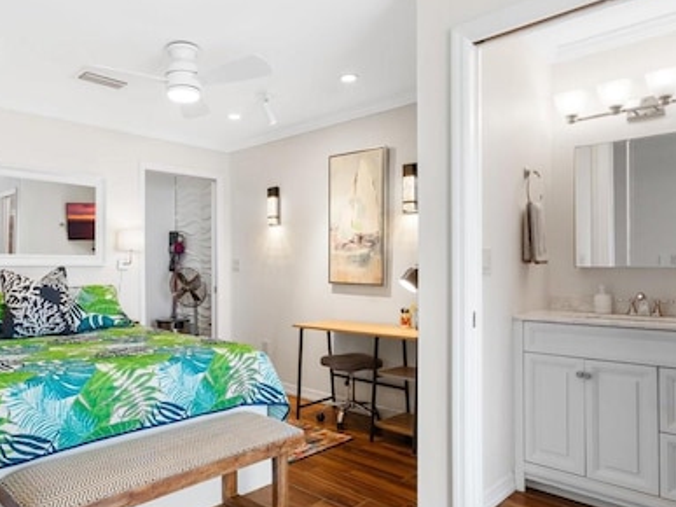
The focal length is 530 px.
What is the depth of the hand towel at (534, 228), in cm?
295.2
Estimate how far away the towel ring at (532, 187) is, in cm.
302.0
